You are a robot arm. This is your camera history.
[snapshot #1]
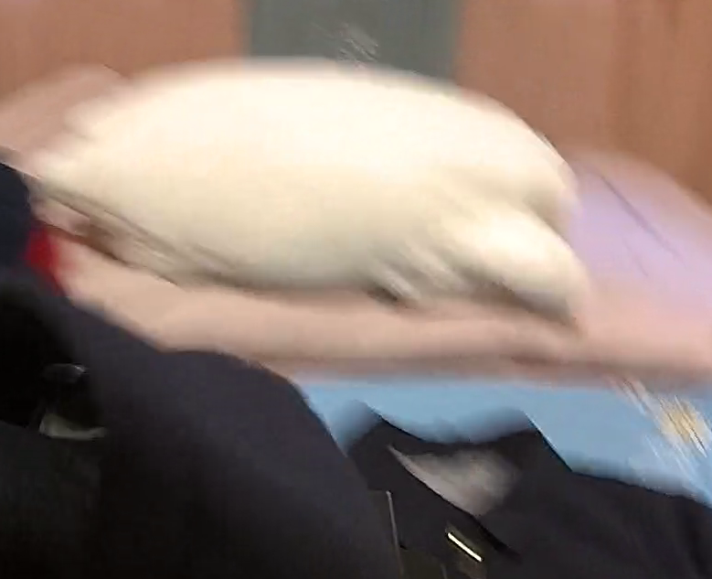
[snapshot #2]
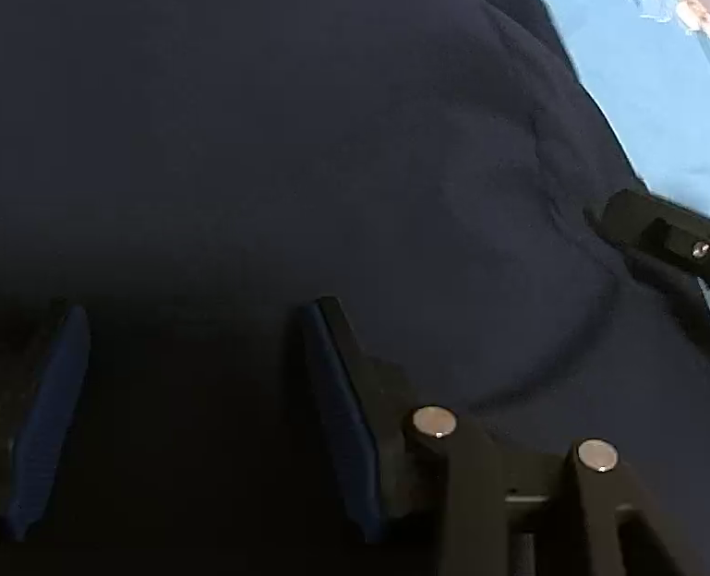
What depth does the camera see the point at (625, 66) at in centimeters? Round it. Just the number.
33
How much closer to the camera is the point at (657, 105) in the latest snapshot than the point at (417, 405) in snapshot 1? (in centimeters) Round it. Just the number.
24
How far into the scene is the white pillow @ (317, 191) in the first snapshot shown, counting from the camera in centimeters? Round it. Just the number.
53
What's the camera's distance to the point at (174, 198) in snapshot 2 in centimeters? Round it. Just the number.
14
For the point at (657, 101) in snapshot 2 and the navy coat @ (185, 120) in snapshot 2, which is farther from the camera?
point at (657, 101) in snapshot 2
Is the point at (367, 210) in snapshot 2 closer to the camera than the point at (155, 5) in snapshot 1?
Yes
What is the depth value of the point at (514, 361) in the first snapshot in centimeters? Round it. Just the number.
58
